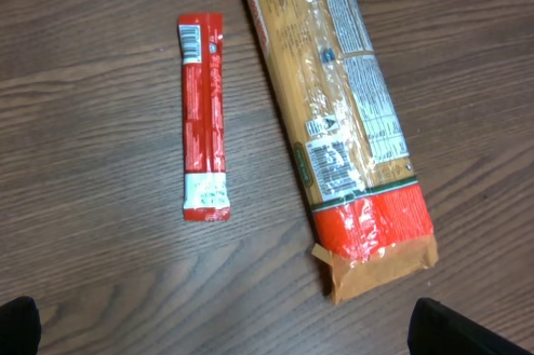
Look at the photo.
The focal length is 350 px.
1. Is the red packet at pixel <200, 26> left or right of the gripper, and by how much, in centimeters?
left by 1.4 centimeters
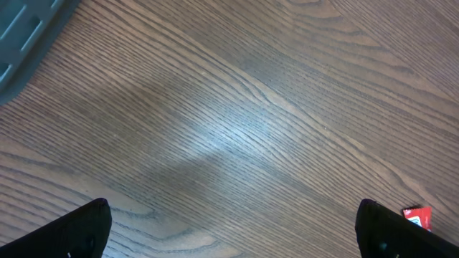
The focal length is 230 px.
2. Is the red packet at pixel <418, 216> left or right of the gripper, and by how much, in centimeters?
right by 23.1 centimeters
